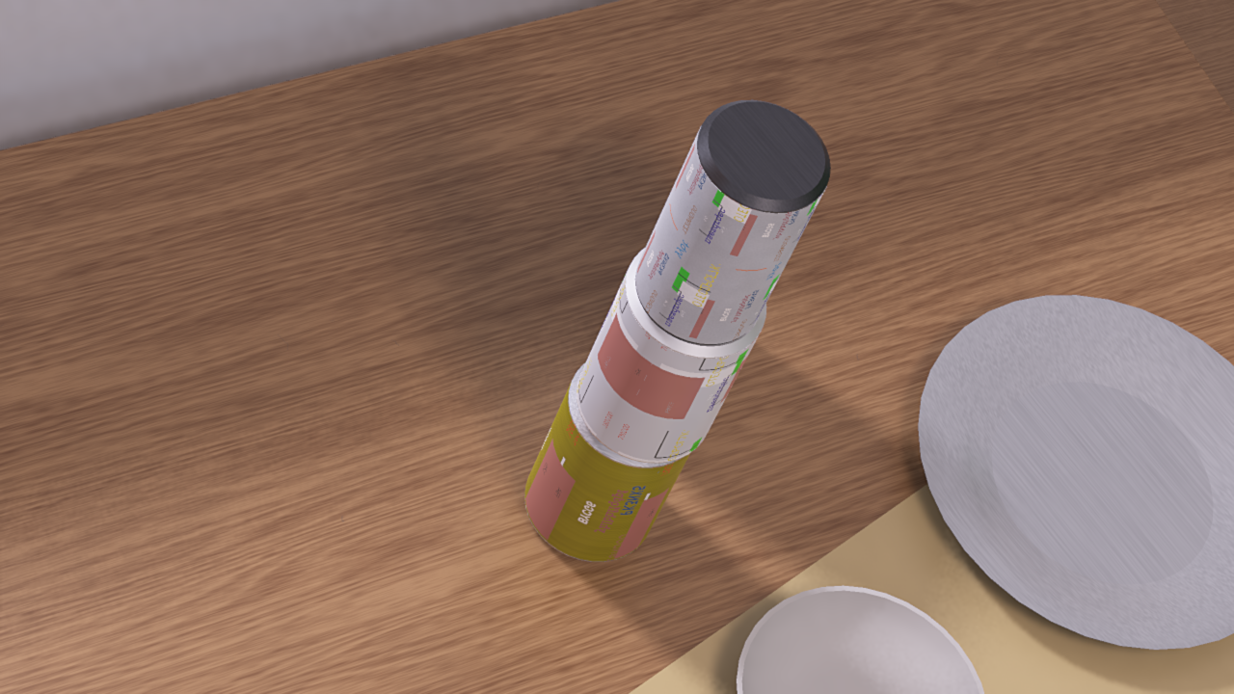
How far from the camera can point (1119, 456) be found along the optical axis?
1875 millimetres

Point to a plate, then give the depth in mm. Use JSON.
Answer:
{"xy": [1089, 467], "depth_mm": 1865}

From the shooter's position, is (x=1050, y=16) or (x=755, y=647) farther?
(x=1050, y=16)

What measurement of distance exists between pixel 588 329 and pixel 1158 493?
13.87 inches

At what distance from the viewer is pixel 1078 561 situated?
1825mm

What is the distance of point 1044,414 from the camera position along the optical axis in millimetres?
1878

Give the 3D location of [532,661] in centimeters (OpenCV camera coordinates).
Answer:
(-4.6, 17.0, 170.2)

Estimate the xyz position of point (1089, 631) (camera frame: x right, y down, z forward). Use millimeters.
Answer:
(267, 161, 1778)

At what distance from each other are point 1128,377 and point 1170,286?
9.1cm

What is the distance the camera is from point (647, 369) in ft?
5.218

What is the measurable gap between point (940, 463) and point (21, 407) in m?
0.523

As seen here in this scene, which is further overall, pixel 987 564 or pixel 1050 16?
pixel 1050 16

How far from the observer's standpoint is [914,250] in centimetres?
193.1

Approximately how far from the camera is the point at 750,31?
6.551ft

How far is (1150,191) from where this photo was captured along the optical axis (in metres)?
2.009

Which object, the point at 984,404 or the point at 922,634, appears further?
the point at 984,404

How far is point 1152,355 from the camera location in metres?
1.913

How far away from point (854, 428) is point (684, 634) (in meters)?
0.186
